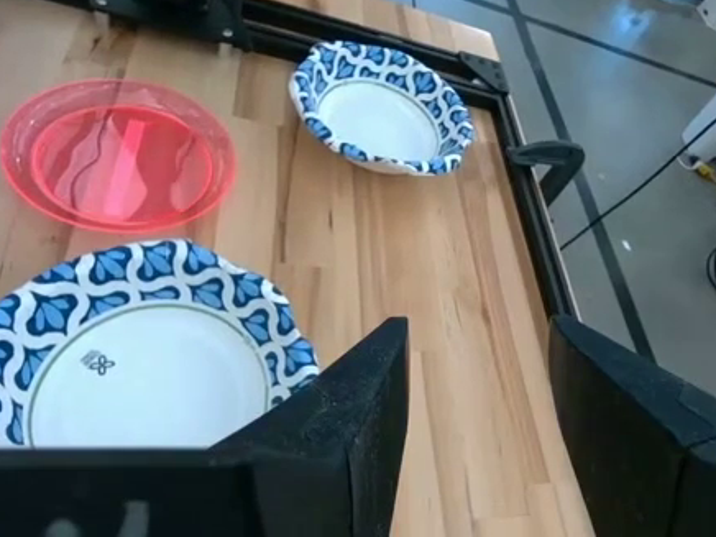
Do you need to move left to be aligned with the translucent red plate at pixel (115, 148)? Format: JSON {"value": true}
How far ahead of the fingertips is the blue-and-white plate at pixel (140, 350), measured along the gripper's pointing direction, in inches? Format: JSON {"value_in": 7.8}
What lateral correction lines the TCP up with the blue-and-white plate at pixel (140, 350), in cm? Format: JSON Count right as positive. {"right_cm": -19.9}
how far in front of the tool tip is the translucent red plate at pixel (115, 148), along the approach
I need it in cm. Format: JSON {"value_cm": 32.1}
